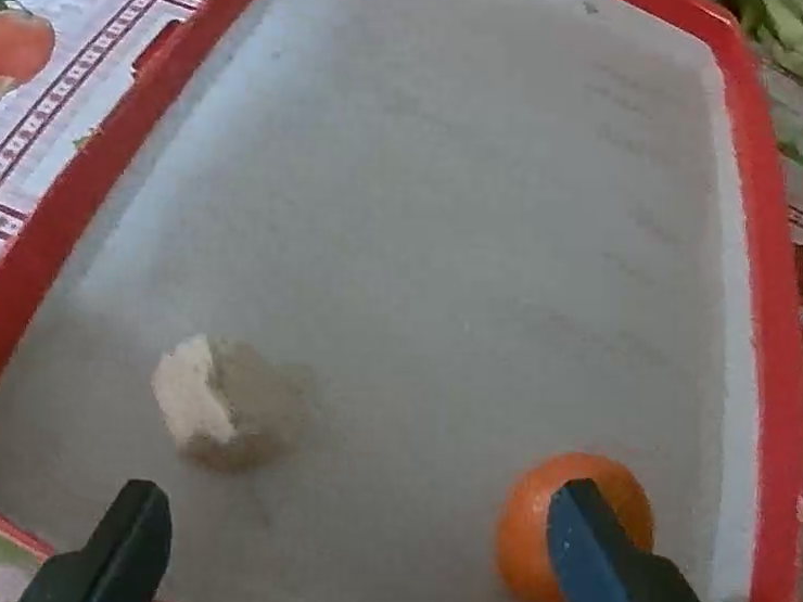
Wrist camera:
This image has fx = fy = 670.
the white chunk at pixel (231,411) span across (centimetres): 3
